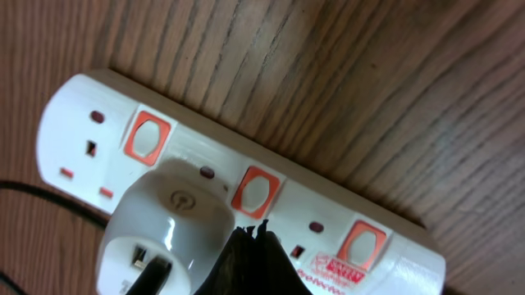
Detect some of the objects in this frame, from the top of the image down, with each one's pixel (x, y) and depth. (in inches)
white power strip: [102, 130], 4.7 in
white smart plug: [166, 216], 3.6 in

